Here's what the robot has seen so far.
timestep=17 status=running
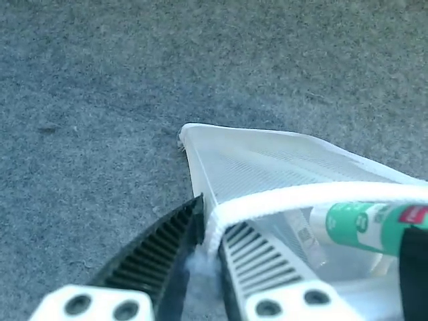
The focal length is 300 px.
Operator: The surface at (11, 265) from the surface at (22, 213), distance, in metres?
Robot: As the crow flies, the surface at (11, 265) to the surface at (22, 213) is 0.051 meters.
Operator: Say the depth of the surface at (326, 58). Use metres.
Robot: In camera coordinates, the surface at (326, 58) has a depth of 0.322 meters.
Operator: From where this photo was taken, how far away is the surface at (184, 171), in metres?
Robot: From where the picture was taken, the surface at (184, 171) is about 0.304 meters away.
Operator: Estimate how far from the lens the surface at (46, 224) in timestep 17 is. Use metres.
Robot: The camera is separated from the surface at (46, 224) in timestep 17 by 0.298 meters.
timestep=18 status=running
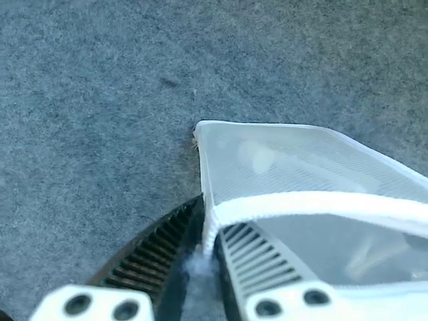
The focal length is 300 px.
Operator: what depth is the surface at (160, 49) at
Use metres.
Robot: The camera's distance to the surface at (160, 49) comes out to 0.315 meters.
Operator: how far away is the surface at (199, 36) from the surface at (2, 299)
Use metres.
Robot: Between the surface at (2, 299) and the surface at (199, 36), the distance is 0.324 meters.
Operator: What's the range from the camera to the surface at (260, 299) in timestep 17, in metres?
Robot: The distance from the camera to the surface at (260, 299) in timestep 17 is 0.073 meters.
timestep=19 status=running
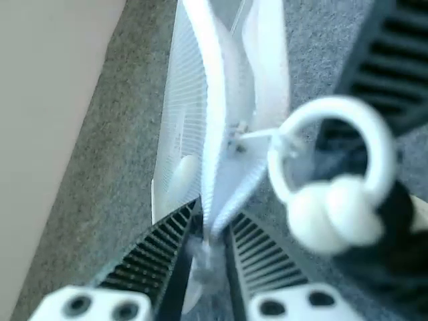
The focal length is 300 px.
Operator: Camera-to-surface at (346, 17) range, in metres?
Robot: From the look of it, the surface at (346, 17) is 0.250 meters from the camera.
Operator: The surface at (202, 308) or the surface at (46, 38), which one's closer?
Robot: In the comparison between the surface at (46, 38) and the surface at (202, 308), the closer to the camera is the surface at (202, 308).
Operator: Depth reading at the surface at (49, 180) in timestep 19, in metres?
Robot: The camera is separated from the surface at (49, 180) in timestep 19 by 0.448 meters.
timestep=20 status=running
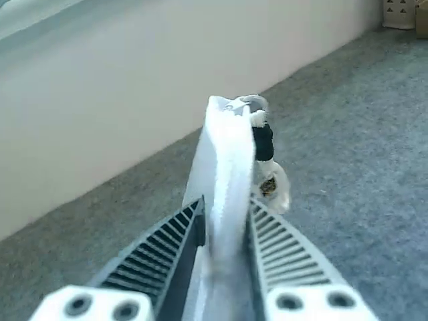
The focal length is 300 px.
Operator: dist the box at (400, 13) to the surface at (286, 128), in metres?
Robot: The straight-line distance between the box at (400, 13) and the surface at (286, 128) is 0.340 meters.
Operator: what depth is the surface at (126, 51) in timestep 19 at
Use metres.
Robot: The surface at (126, 51) in timestep 19 appears at a camera distance of 0.460 meters.
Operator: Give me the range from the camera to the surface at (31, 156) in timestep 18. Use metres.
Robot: In camera coordinates, the surface at (31, 156) in timestep 18 has a depth of 0.304 meters.
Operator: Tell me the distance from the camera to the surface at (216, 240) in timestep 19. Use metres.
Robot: The z-distance from the camera to the surface at (216, 240) in timestep 19 is 0.118 meters.
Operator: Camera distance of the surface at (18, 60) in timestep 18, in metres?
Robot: Along the camera's viewing axis, the surface at (18, 60) in timestep 18 is 0.316 meters out.
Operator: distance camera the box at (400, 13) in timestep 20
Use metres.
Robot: The distance between the lens and the box at (400, 13) in timestep 20 is 0.549 meters.
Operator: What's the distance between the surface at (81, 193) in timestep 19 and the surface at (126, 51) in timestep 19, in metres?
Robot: Taking depth into account, the surface at (81, 193) in timestep 19 and the surface at (126, 51) in timestep 19 are 0.222 meters apart.
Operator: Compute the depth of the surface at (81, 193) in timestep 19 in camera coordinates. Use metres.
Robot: Measured from the camera, the surface at (81, 193) in timestep 19 is 0.406 meters away.
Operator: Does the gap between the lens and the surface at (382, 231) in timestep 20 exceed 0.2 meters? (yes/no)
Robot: Yes.
